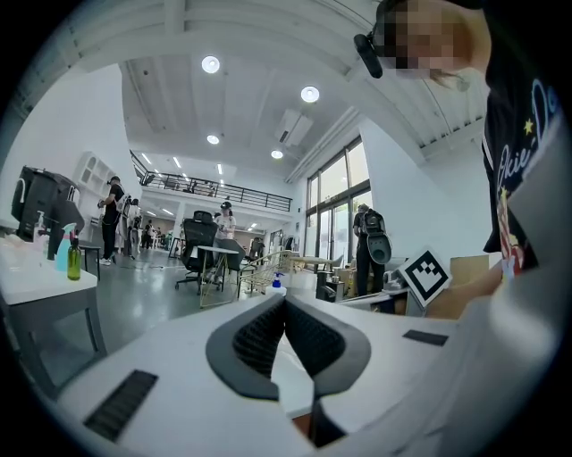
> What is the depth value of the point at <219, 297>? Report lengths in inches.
61.5 inches
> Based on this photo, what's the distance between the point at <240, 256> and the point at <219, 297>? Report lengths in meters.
0.640 meters
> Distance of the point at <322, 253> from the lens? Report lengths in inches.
177.2 inches
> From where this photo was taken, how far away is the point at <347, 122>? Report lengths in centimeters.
323.2 centimeters
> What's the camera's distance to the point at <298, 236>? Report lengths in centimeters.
559.0 centimeters
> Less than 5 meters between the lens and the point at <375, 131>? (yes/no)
yes
